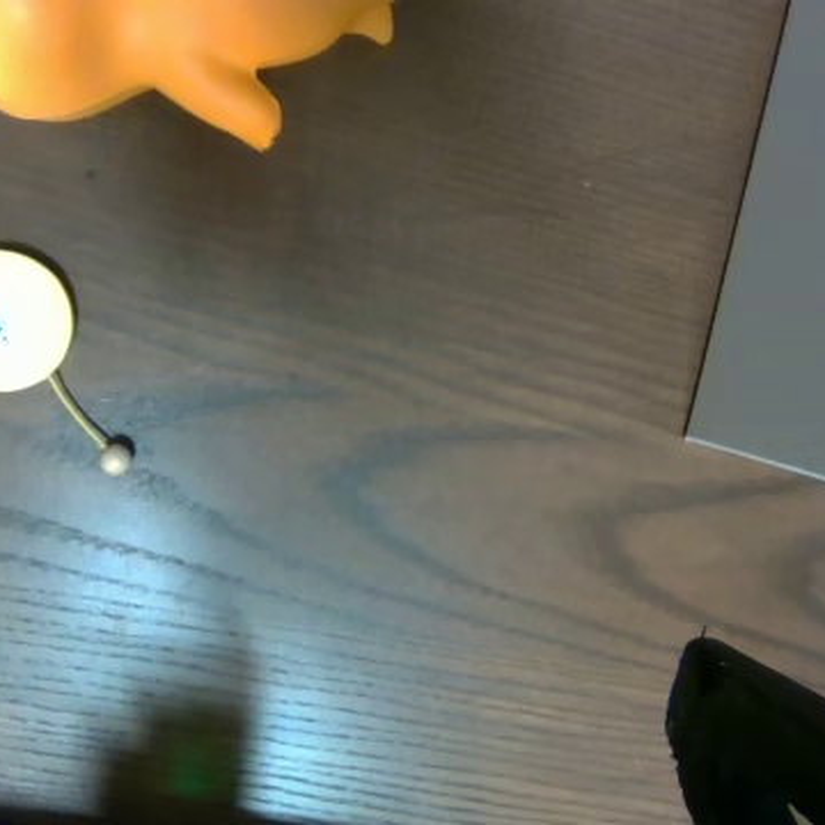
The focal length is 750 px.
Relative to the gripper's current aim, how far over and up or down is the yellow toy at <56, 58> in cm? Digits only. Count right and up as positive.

[-7.1, 7.0]

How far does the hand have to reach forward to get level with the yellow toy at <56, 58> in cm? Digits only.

16.2

